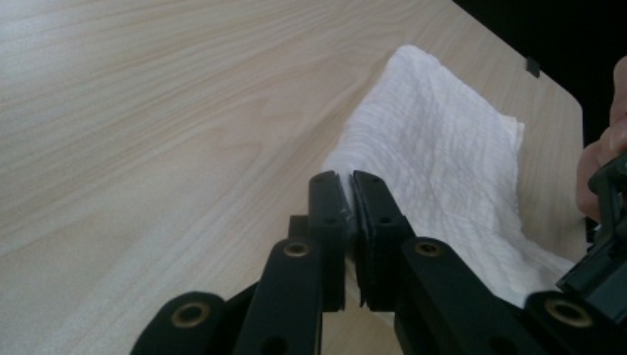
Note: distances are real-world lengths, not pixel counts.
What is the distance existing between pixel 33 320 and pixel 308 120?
0.535 ft

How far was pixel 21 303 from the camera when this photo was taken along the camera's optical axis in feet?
0.36

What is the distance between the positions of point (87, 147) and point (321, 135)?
12.7cm

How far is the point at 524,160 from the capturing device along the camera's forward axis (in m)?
0.30

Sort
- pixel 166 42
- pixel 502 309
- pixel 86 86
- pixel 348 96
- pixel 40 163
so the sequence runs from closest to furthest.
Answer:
pixel 502 309, pixel 40 163, pixel 86 86, pixel 166 42, pixel 348 96

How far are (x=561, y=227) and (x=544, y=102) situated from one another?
20.2 cm

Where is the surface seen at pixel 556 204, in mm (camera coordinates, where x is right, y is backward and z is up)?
(212, -278, -24)

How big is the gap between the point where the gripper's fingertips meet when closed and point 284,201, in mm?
64

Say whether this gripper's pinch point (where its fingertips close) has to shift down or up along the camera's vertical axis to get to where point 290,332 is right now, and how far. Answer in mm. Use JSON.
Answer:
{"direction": "down", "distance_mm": 17}

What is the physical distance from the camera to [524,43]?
506 millimetres

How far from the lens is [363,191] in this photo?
9.3cm

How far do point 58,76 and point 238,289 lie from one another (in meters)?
0.14

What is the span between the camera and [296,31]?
0.26m

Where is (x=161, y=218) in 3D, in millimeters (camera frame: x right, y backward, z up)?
(-68, -143, -18)

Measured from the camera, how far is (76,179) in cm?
13.7

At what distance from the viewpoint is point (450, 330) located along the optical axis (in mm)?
49

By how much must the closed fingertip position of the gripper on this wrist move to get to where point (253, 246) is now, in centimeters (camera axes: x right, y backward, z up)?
(-3.8, -4.0, -2.5)

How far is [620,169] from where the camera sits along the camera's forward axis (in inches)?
4.83

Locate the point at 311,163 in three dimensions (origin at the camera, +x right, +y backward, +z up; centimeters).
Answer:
(-0.1, -19.4, 0.9)

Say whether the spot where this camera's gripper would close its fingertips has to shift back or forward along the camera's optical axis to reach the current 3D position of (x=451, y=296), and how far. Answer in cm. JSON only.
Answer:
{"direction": "back", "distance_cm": 5.8}

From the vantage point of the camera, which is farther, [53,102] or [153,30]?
[153,30]

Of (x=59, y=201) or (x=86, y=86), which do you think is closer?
(x=59, y=201)

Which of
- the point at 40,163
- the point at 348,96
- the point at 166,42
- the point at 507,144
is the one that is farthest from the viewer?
the point at 507,144

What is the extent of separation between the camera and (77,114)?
5.99 inches

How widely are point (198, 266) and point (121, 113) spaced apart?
8.9 cm

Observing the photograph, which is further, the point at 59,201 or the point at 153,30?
the point at 153,30

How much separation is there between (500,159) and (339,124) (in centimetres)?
14.5
